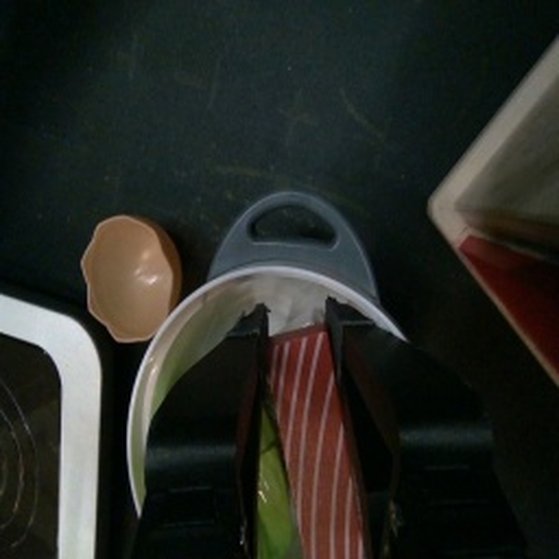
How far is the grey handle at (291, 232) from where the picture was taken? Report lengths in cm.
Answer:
15.4 centimetres
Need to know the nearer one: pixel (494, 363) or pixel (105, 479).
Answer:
pixel (494, 363)
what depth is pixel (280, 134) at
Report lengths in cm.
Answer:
14.7 centimetres
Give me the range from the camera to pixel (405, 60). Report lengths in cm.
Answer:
13.5 centimetres
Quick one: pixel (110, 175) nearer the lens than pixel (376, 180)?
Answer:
no
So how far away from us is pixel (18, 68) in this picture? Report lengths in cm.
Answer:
16.6 centimetres
